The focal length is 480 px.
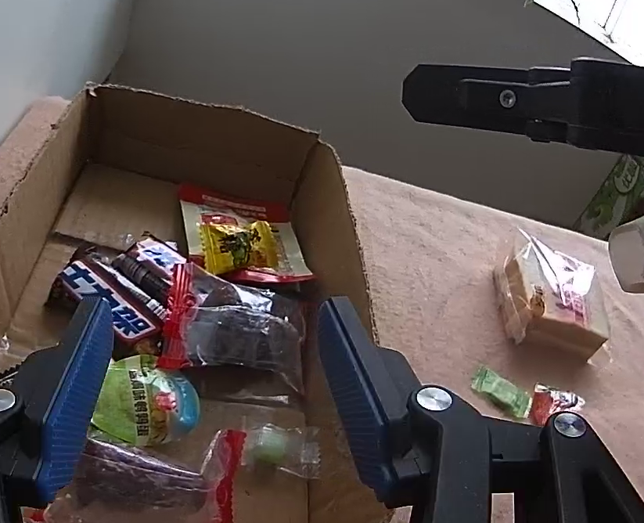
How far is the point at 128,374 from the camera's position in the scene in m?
0.19

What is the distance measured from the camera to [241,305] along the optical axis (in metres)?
0.22

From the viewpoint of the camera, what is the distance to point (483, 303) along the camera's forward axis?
370 mm

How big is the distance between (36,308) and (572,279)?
39.3cm

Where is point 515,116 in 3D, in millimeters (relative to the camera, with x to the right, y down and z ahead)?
(61, -41, 136)

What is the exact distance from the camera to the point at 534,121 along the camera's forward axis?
0.13 m

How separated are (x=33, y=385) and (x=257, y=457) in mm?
146

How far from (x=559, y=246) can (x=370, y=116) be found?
0.48m

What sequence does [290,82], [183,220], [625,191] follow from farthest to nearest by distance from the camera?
[625,191] → [290,82] → [183,220]

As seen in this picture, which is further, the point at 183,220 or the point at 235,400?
the point at 183,220

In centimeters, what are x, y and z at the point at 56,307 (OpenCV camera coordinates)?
(-13.4, 2.8, 22.0)

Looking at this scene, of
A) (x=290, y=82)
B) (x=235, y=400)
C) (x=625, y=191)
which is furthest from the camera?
(x=625, y=191)

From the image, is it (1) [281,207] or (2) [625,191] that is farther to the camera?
(2) [625,191]

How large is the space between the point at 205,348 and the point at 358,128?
739mm

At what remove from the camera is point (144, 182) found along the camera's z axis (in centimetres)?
31.0

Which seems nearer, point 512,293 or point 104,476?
point 104,476

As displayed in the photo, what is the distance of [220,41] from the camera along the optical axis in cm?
72.9

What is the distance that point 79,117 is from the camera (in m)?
0.26

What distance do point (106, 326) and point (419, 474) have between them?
3.03 inches

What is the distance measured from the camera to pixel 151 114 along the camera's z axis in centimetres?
29.0

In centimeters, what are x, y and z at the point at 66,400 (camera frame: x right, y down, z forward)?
(-4.4, 2.7, 7.6)

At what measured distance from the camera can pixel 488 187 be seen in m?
1.02

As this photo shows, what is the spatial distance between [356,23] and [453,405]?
774 mm
